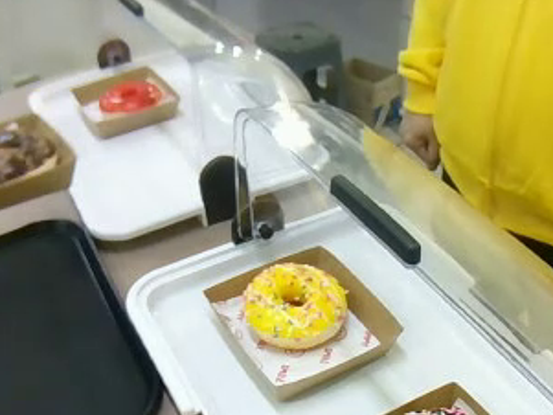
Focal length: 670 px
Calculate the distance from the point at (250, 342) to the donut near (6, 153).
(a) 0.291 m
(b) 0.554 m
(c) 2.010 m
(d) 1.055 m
a
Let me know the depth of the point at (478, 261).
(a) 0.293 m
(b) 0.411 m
b
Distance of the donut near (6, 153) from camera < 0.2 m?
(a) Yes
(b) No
b
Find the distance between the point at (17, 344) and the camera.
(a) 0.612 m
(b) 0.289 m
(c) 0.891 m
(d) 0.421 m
a
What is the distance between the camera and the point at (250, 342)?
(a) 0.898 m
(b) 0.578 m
b
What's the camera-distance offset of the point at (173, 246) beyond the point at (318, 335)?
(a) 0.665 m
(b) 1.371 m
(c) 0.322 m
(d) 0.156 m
d
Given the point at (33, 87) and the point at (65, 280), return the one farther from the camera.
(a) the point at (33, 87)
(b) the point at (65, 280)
a
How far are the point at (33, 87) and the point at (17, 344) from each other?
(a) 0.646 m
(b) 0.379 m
a
